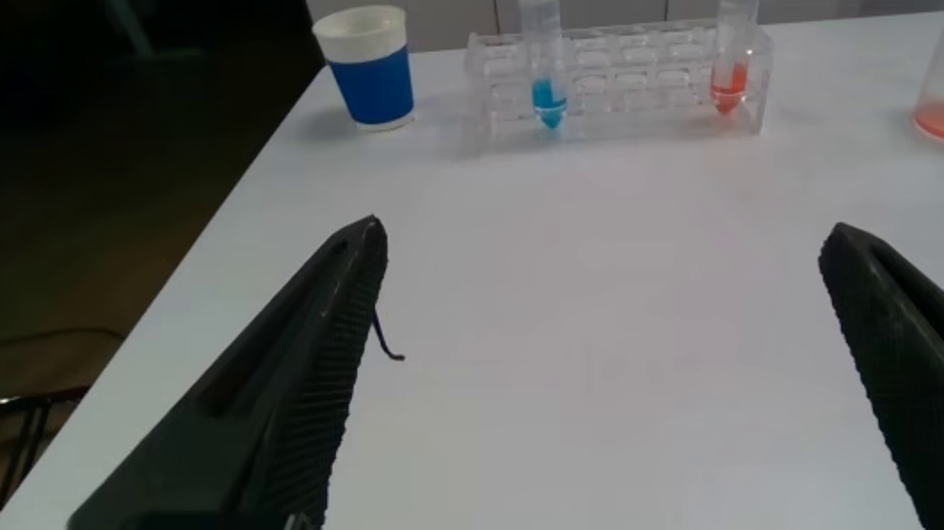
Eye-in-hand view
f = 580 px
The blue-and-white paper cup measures 2.5 inches across.
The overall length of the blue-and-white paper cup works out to 4.3 inches.
